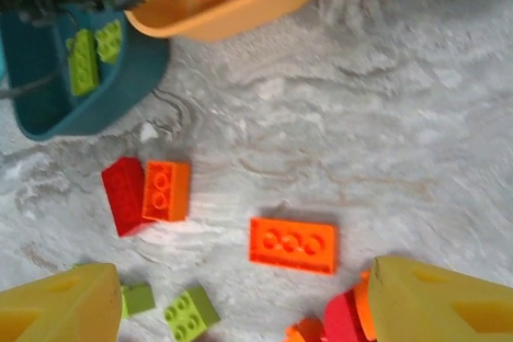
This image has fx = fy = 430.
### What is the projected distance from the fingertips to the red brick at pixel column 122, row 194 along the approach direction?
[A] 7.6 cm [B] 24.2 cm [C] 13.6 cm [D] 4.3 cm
B

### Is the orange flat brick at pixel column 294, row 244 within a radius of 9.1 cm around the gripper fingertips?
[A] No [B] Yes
A

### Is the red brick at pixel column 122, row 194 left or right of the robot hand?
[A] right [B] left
B

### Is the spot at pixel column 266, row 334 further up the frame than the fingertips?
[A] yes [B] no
B

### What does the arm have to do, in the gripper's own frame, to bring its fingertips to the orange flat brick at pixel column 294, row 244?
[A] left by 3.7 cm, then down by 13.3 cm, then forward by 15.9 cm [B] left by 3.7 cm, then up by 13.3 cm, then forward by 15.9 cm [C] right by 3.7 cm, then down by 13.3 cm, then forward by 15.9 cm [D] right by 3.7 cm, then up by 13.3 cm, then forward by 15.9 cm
C

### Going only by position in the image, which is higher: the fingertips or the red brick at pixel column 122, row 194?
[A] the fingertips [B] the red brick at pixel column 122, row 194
B

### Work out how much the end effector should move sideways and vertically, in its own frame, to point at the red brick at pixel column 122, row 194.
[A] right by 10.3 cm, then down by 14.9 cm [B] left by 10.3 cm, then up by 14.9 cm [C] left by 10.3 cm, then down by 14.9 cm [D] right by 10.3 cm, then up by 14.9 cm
C

